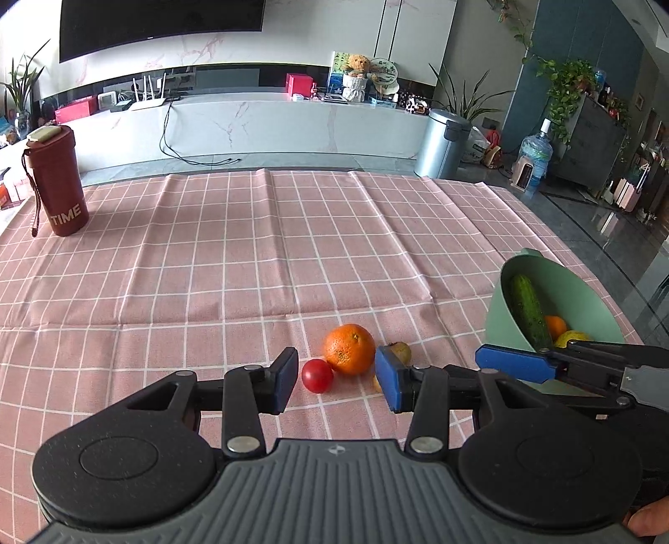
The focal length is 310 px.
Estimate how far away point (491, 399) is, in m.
0.075
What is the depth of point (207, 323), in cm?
28.6
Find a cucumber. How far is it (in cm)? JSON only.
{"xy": [526, 310], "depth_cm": 29.5}
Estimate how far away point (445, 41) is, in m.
1.527
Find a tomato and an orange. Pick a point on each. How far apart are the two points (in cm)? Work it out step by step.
Tomato: at (317, 373), depth ~ 24.6 cm
Orange: at (349, 348), depth ~ 25.4 cm
Difference across the image ~ 3.3 cm
Depth difference = 25.4 - 24.6 = 0.8 cm
Straight-line distance = sqrt(difference across the image**2 + depth difference**2) = sqrt(3.3**2 + 0.8**2) = 3.4 cm
